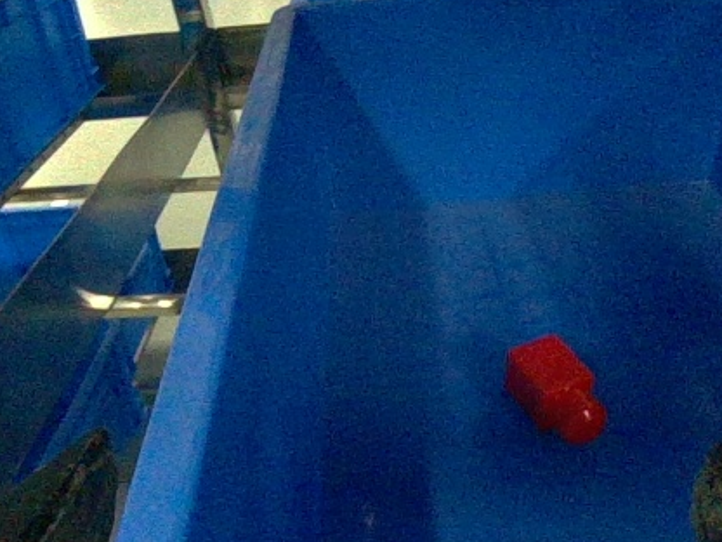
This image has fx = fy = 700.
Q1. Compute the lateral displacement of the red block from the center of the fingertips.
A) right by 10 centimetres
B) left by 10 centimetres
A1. A) right by 10 centimetres

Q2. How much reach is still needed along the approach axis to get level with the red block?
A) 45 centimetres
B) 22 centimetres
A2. B) 22 centimetres

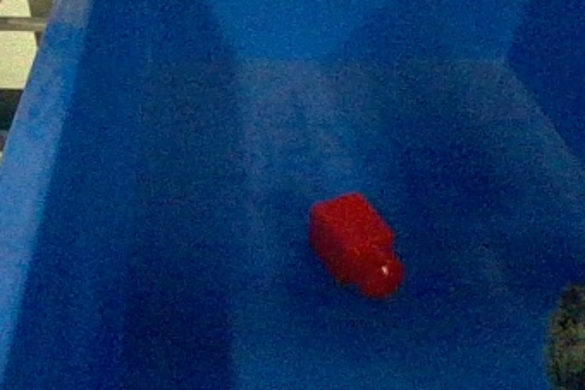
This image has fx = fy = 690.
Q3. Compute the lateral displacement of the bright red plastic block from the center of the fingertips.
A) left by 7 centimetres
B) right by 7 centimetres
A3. B) right by 7 centimetres

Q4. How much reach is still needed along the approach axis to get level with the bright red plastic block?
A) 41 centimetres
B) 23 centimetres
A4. B) 23 centimetres

